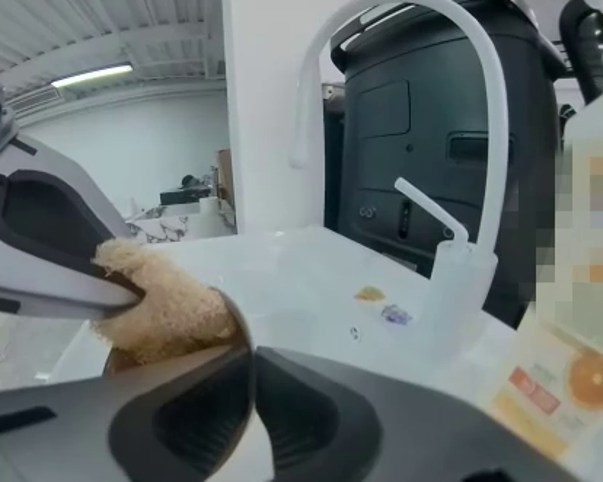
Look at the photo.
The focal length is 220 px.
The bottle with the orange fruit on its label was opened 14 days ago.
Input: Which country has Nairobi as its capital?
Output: Kenya
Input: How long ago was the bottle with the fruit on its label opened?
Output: 14 days ago
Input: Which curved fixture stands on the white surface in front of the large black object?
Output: A white faucet
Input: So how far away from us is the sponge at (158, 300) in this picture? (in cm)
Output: 9.7
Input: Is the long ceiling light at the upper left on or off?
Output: On
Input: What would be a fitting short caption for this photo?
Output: Robot grippers handling a tan sponge
